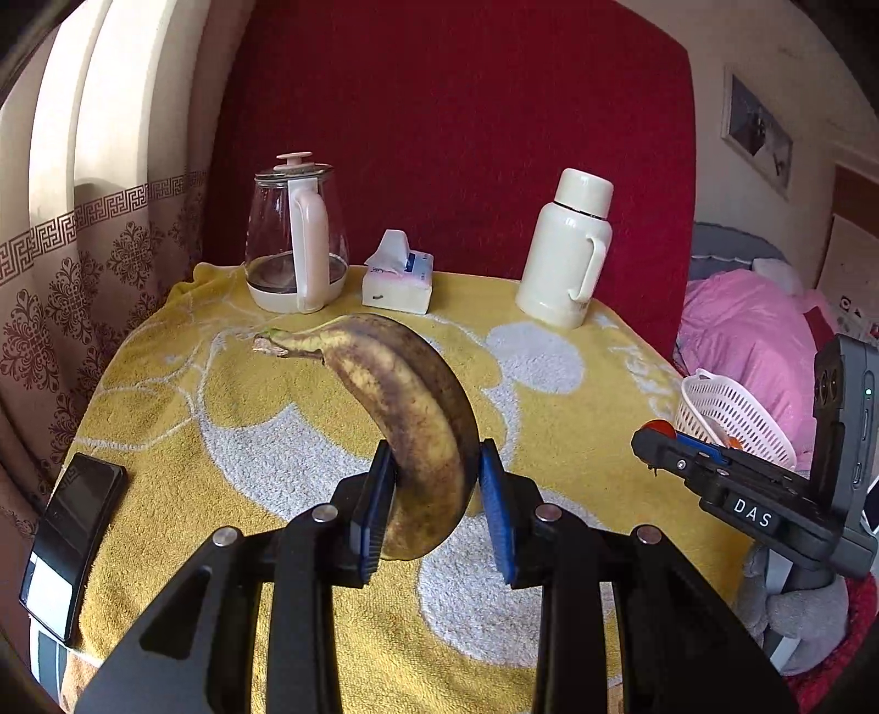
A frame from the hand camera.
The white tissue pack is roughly nine centimetres across.
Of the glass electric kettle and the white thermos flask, the white thermos flask is taller.
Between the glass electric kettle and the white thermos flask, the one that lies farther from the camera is the white thermos flask.
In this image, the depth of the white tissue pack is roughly forty-four centimetres.
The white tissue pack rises seven centimetres from the table.
